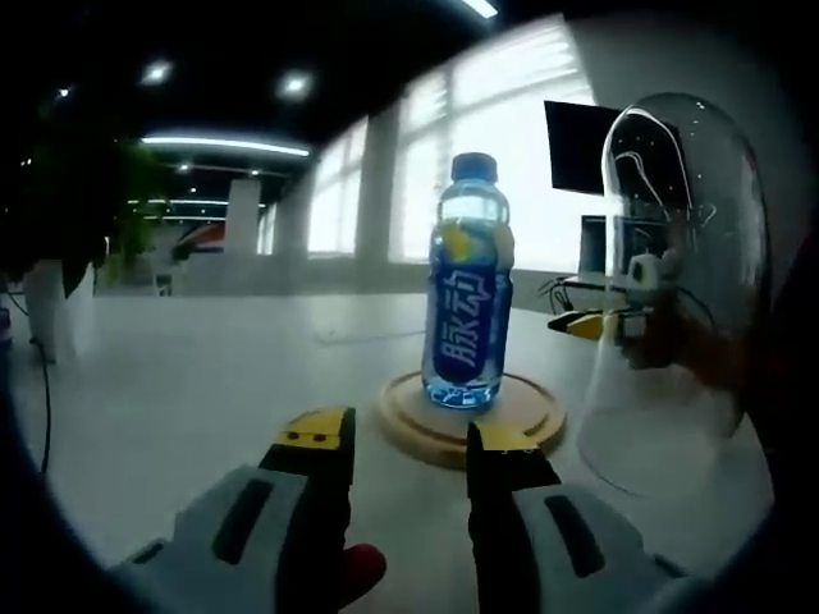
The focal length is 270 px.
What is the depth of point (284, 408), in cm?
21.5
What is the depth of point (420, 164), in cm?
192.3
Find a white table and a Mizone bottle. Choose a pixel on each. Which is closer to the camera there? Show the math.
White table: at (191, 372), depth ~ 24.2 cm
Mizone bottle: at (467, 289), depth ~ 19.3 cm
Compare the depths: 19.3 < 24.2
Answer: Mizone bottle
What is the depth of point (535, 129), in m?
1.22
